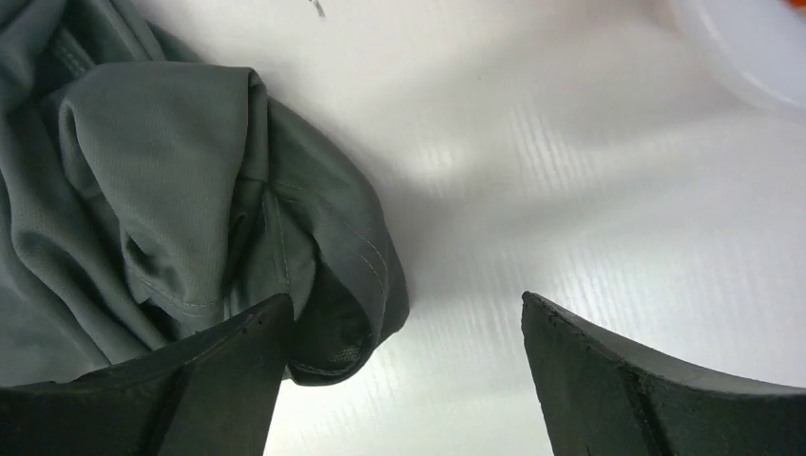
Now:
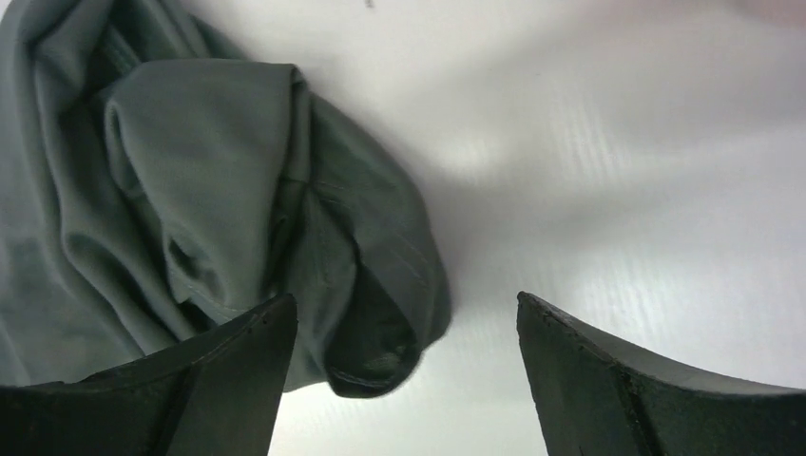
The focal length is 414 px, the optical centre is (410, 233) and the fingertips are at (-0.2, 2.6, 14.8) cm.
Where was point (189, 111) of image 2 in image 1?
[147, 111]
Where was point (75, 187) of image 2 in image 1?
[26, 185]
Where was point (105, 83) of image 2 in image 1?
[58, 85]
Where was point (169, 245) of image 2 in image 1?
[127, 243]
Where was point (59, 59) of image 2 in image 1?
[7, 59]
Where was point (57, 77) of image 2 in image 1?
[5, 77]
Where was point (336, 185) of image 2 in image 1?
[294, 186]
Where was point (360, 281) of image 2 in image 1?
[319, 277]
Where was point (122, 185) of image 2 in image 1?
[76, 185]
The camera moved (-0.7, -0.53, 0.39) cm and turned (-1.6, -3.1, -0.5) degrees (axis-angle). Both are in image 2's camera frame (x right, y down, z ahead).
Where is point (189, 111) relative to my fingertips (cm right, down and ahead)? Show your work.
In image 1: (147, 111)
Lens distortion: small
Without the rotation = (147, 111) rotated by (1.6, 3.1, 0.5) degrees = (176, 100)
Shift in x = 176 − 189 = -13 px
Pixels from centre = 176 − 410 = -234 px
Depth = (focal length × move right − pixels from centre × move ahead) / shift = (414 × (-0.7) − (-234) × 0.39) / (-13) = (-289.8 − (-91.26)) / (-13) = -198.54 / (-13) = 15.3 cm
Right of the camera ≈ -8.3 cm
Down from the camera ≈ -4.6 cm
From the fingertips = (right, down, depth) − fingertips = (-8.3, -4.6, 15.3) − (-0.2, 2.6, 14.8) = (-8.1, -7.2, 0.5) cm
Would the fingertips close on that exact spot? no
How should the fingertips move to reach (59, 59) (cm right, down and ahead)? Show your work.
In image 1: (7, 59)
Lens distortion: small, but the shift is too small to rely on once the turn is undone
Depth ≈ 15.1 cm
Right of the camera ≈ -13.0 cm
Down from the camera ≈ -6.5 cm
From the fingertips = (right, down, depth) − fingertips = (-13.0, -6.5, 15.1) − (-0.2, 2.6, 14.8) = (-12.8, -9.1, 0.3) cm
Would the fingertips close on that exact spot? no
